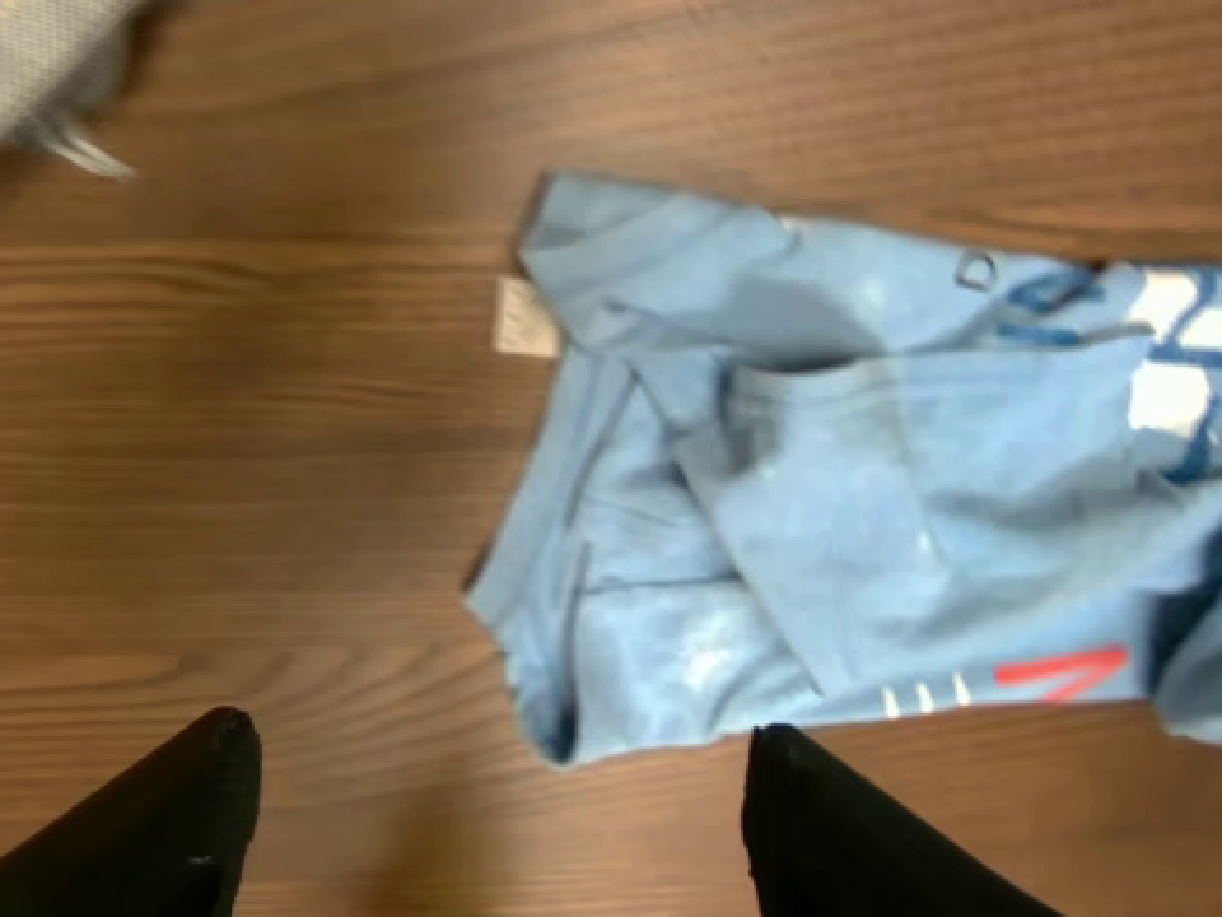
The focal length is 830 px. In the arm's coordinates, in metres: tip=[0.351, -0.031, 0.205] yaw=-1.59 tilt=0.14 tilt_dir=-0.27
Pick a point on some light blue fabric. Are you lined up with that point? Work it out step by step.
Light blue fabric: pixel (902, 467)
Spot straight below the gripper: (484, 368)
Gap right in the picture ~ 0.142 m
Gap up in the picture ~ -0.026 m
Picture right, in the arm's axes = (cos(yaw), sin(yaw)) = (cos(-1.59), sin(-1.59)) = (-0.019, -1.000)
Picture up, in the arm's axes = (-sin(yaw), cos(yaw)) = (1.000, -0.019)
Move = gap right * picture right + gap up * picture up = 0.142 * (-0.019, -1.000) + (-0.026) * (1.000, -0.019) = (-0.029, -0.142) m
Goal = tip + move = (0.351, -0.031) + (-0.029, -0.142) = (0.322, -0.173) m
Distance to move = sqrt((-0.029)**2 + (-0.142)**2) = 0.145 m
Lined up (within 0.02 m)? 0.145 >= 0.02, so no
